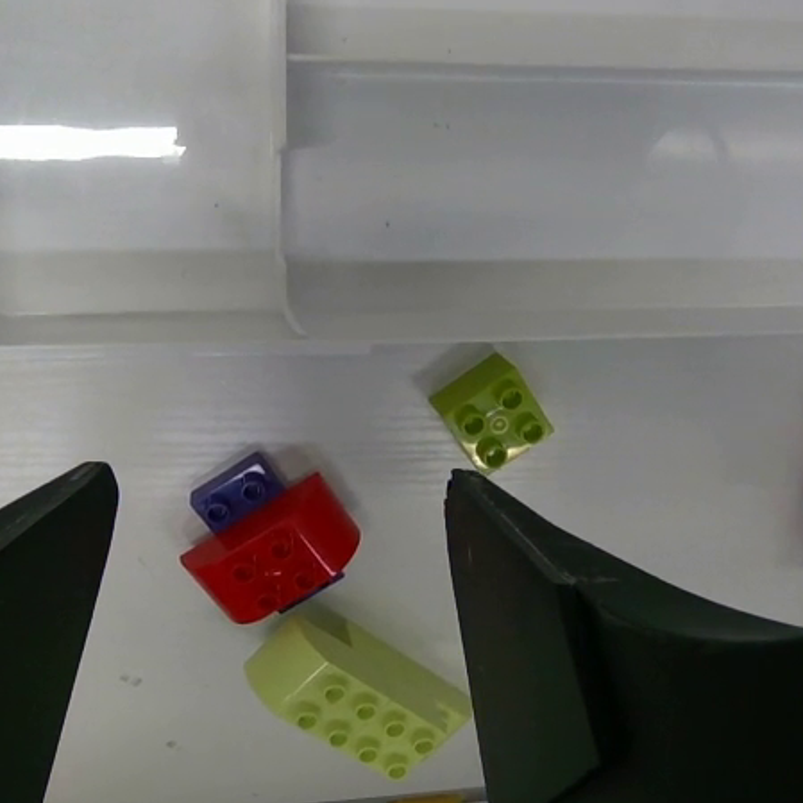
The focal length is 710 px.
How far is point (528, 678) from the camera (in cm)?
9.1
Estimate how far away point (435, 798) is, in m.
0.347
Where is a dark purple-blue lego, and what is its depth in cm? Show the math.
Location: (247, 485)
Edge pixels: (199, 515), (272, 470)
Apparent size = √((272 - 199)² + (515 - 470)²) = 86 px
Real size ≈ 3.2 cm
Depth = focal length × real size / apparent size = 710 × 3.2 / 86 = 26.4 cm
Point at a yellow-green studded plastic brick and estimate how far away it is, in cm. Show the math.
Location: (326, 675)
Edge pixels: (268, 640), (438, 746)
Apparent size = √((438 - 268)² + (746 - 640)²) = 200 px
Real size ≈ 8.1 cm
Depth = focal length × real size / apparent size = 710 × 8.1 / 200 = 28.8 cm
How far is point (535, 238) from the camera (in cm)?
24.6
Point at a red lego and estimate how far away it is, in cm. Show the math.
Location: (290, 548)
Edge pixels: (211, 596), (345, 514)
Apparent size = √((345 - 211)² + (596 - 514)²) = 157 px
Real size ≈ 5.8 cm
Depth = focal length × real size / apparent size = 710 × 5.8 / 157 = 26.2 cm
